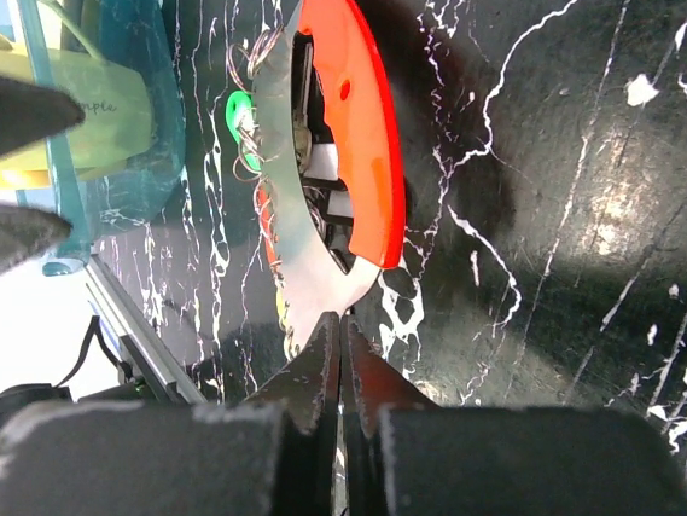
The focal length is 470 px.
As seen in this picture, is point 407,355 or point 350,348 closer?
point 350,348

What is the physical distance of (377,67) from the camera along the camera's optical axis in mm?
138

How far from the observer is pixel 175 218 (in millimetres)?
357

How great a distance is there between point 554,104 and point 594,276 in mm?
46

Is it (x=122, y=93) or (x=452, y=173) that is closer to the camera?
(x=452, y=173)

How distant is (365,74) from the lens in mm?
140

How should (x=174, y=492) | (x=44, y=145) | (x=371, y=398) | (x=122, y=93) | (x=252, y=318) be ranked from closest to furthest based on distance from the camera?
(x=174, y=492)
(x=371, y=398)
(x=252, y=318)
(x=44, y=145)
(x=122, y=93)

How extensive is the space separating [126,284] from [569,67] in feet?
1.626

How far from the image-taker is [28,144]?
18.3 centimetres

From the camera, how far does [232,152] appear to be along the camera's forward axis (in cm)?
26.7

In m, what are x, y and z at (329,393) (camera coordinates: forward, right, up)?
(0.086, -0.003, -0.025)

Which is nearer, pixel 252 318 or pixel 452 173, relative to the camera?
pixel 452 173

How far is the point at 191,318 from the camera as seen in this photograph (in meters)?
0.367

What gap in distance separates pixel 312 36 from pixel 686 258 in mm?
142

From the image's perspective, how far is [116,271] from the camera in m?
0.537

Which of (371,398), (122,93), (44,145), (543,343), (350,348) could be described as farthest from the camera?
(122,93)

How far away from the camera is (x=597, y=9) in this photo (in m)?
0.111

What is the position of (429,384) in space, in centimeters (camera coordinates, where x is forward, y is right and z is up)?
(17.4, 3.2, -4.7)

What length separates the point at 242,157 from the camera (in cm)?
25.7

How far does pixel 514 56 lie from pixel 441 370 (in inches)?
4.08

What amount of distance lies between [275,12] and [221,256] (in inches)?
5.86

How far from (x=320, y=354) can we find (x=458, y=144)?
82mm

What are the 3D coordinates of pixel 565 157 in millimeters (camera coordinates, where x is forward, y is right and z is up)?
(123, 58, 26)
